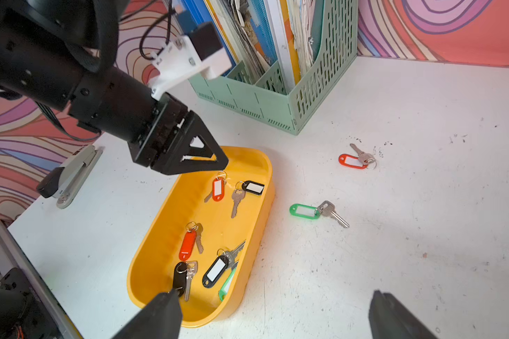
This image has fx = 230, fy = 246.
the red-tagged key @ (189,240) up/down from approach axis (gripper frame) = 7.2 inches down
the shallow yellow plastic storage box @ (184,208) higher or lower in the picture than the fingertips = higher
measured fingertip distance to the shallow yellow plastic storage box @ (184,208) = 14.0 inches
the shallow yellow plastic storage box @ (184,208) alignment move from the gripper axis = 6.6 inches left; 5.7 inches down
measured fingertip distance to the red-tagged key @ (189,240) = 13.4 inches
